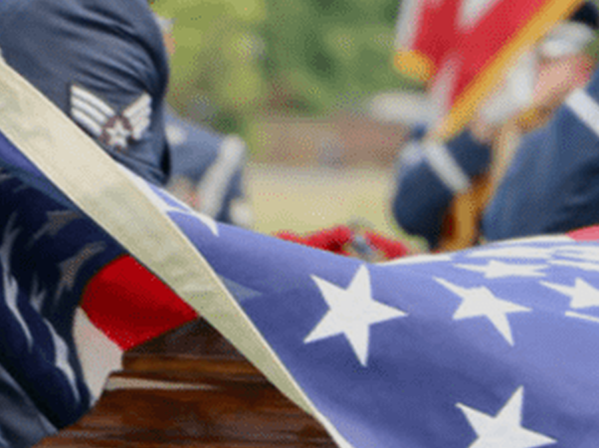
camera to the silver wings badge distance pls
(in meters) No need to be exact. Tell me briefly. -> Somewhere near 2.3 meters.
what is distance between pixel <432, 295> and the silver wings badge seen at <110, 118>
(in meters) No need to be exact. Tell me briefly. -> Just about 0.6 meters.
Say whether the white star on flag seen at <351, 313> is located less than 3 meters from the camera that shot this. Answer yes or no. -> yes
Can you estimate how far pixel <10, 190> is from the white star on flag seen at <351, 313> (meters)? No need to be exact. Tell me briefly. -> It's about 0.4 meters.
